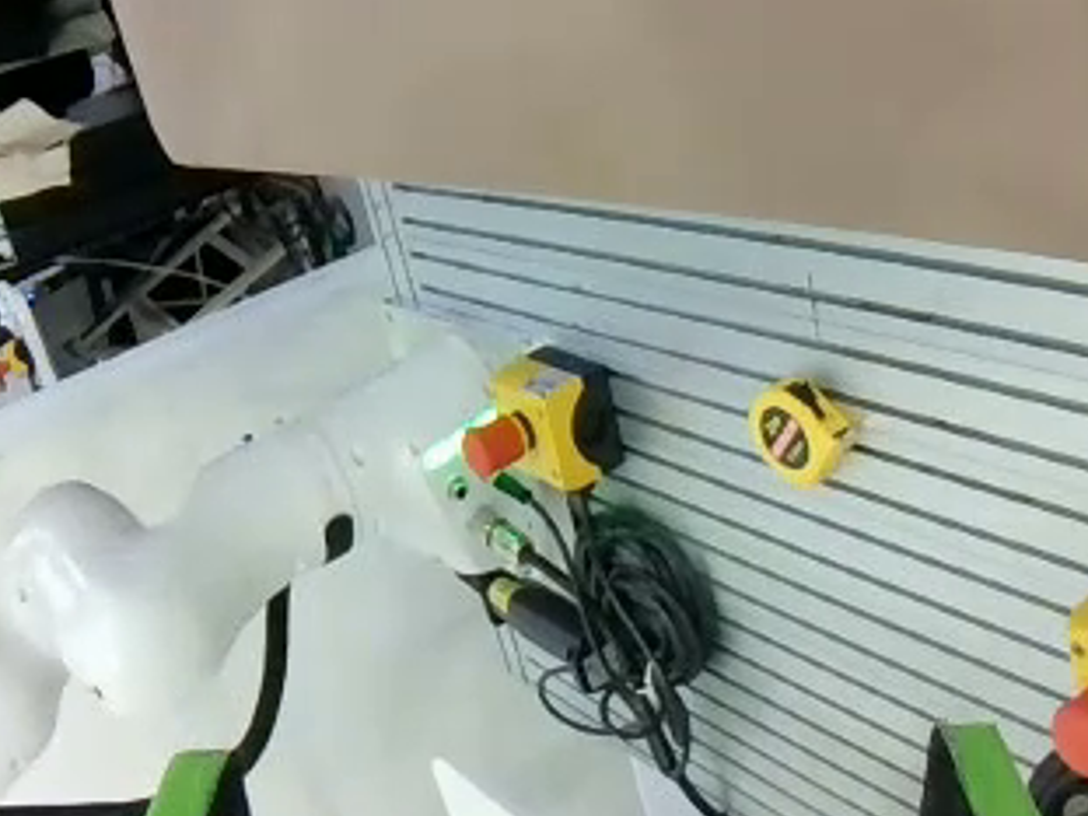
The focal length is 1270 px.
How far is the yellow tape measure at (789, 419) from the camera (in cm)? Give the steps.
True span ≈ 5.7 cm
Edge pixels: (764, 393), (833, 463)
Apparent span = √((833 - 764)² + (463 - 393)²) = 98 px
Distance from the camera = focal length × true span / apparent span = 1270 × 5.7 / 98 = 73.9 cm
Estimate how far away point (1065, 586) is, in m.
0.617
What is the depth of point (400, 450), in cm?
96.0
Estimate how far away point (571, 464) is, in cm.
89.0
